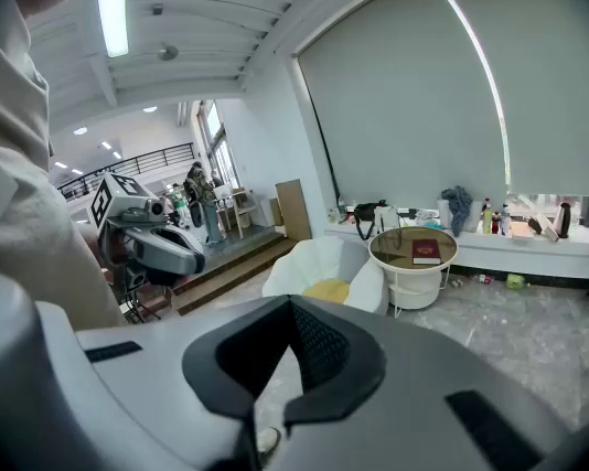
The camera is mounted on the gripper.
point x=334, y=282 depth from viewpoint	4.3 ft
3D dist point x=403, y=171 to point x=265, y=79	7.3 ft
point x=376, y=162 to point x=284, y=206 dist	5.3 ft
point x=280, y=255 depth	7.9 ft
range to point x=403, y=171	4.4 ft
farther from camera (point x=284, y=206 vs point x=376, y=162)	point x=284, y=206
point x=265, y=79 distance from viewpoint	5.8 ft
camera depth of point x=225, y=275	7.0 ft
